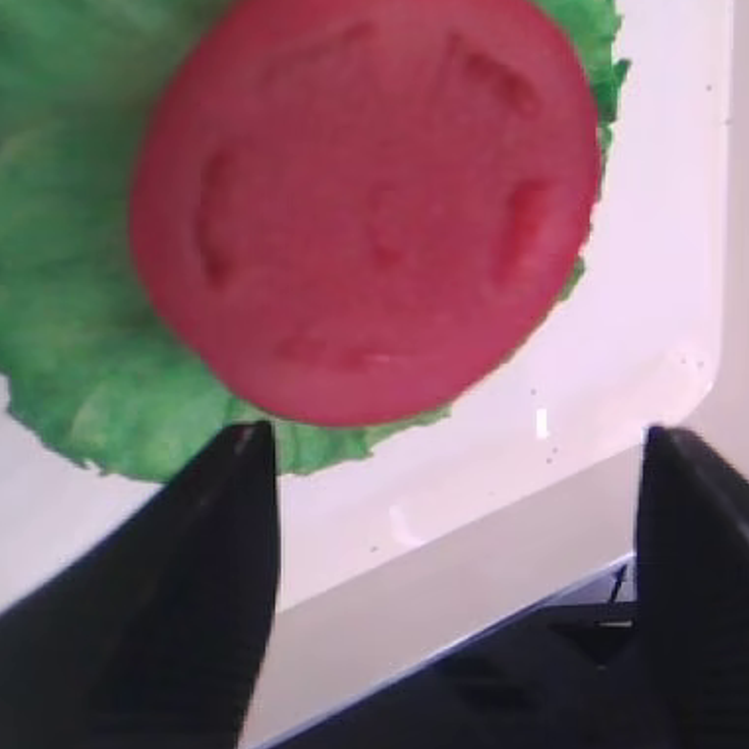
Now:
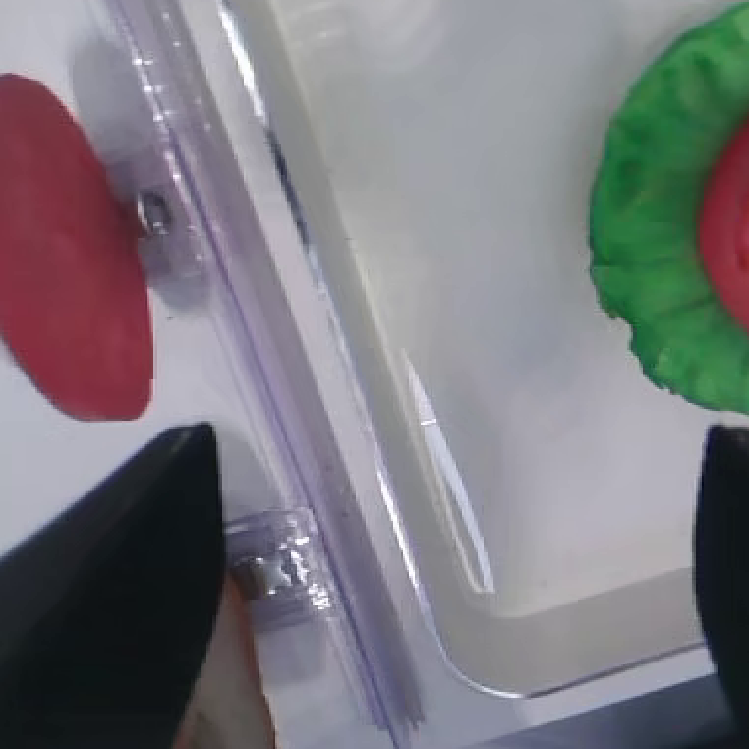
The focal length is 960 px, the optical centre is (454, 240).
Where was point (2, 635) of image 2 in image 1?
on the gripper
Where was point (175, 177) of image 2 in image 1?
out of view
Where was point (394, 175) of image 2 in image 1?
out of view
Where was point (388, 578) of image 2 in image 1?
out of view
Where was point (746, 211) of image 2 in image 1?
[211, 183]
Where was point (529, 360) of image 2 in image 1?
out of view
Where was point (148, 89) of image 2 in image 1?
out of view
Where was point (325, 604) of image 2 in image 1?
out of view
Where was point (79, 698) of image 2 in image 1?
on the gripper
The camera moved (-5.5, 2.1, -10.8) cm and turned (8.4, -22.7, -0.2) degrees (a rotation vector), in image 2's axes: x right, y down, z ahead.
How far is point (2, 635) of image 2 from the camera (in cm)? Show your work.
In image 1: it moves with the camera, so can't triangulate
Estimated depth ≈ 7.3 cm
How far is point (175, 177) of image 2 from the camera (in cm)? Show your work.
In image 1: out of view, so can't triangulate
Estimated depth ≈ 26.3 cm
